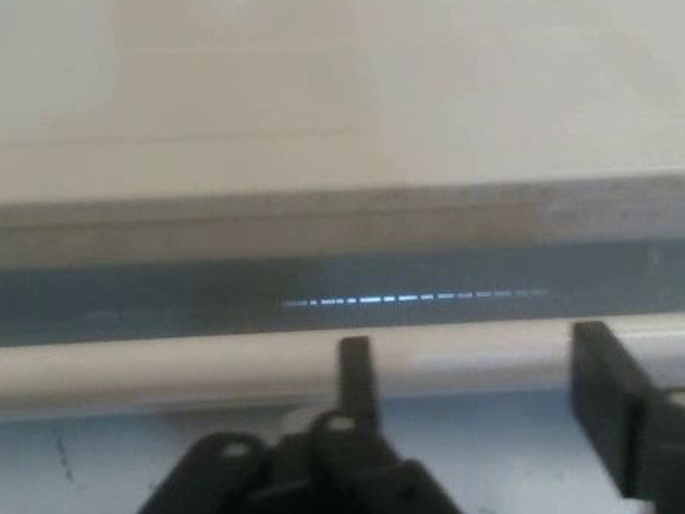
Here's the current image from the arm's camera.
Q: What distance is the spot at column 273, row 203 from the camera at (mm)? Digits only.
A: 296
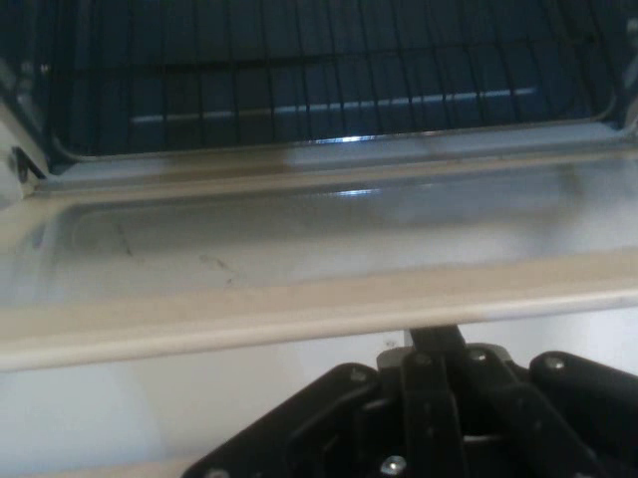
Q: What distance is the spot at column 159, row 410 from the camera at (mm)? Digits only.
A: 358
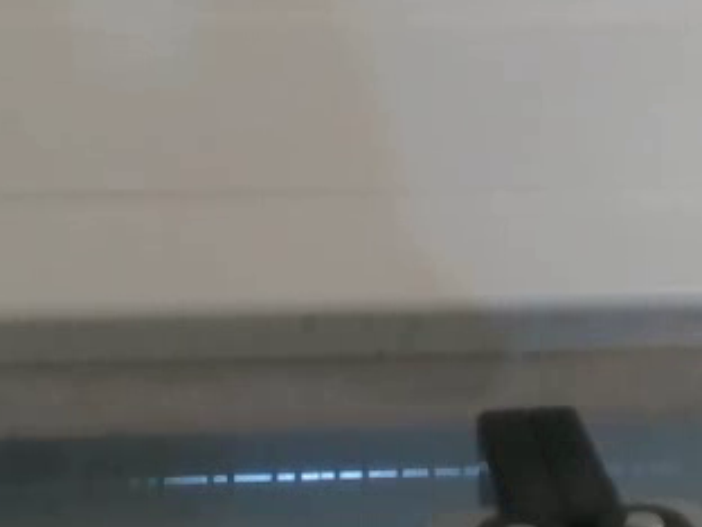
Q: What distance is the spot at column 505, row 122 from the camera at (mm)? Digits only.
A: 232
